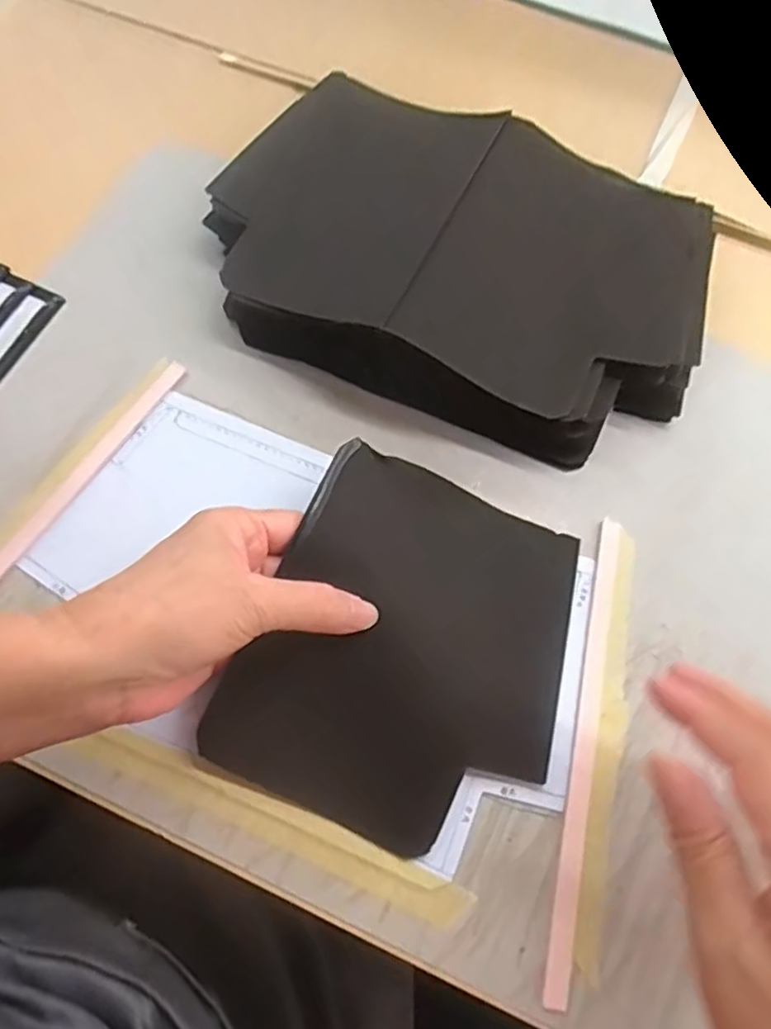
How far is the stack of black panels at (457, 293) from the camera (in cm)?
37.6
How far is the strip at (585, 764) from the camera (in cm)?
30.7
